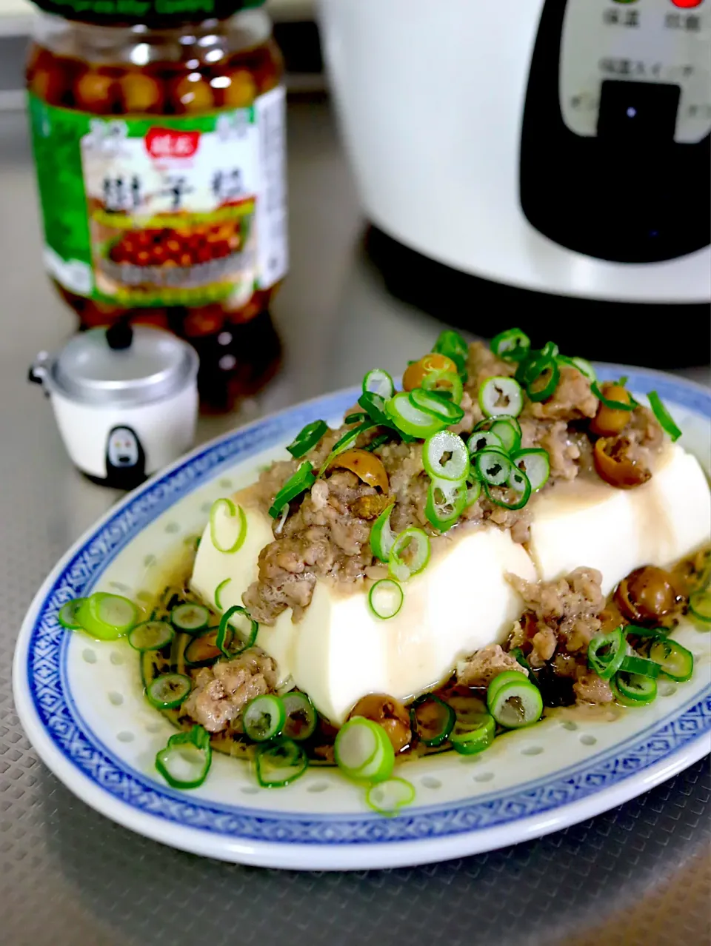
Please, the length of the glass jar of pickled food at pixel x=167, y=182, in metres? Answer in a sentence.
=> The true length of the glass jar of pickled food at pixel x=167, y=182, not its pixel size, is 0.121 metres.
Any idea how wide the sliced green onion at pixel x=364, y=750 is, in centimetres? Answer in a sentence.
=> The breadth of the sliced green onion at pixel x=364, y=750 is about 1.3 centimetres.
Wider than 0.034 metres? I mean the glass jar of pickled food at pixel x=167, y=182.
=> Yes
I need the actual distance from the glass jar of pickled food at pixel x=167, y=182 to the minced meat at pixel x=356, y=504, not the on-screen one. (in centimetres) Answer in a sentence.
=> The direct distance between the glass jar of pickled food at pixel x=167, y=182 and the minced meat at pixel x=356, y=504 works out to 14.8 centimetres.
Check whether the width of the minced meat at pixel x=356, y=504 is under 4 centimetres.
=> No
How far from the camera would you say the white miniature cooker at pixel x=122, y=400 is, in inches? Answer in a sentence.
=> Relative to the camera, the white miniature cooker at pixel x=122, y=400 sits at a depth of 19.8 inches.
